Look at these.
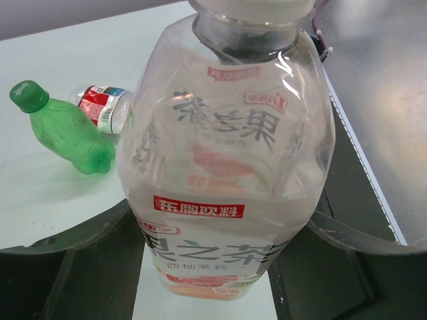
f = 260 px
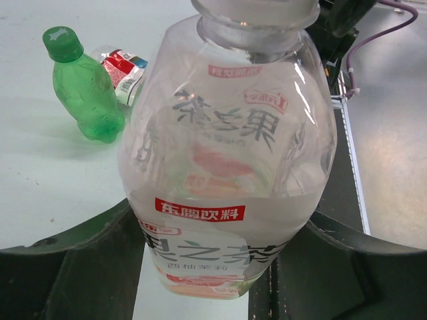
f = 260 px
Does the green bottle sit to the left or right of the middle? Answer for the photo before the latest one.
left
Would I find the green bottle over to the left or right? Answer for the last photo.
left
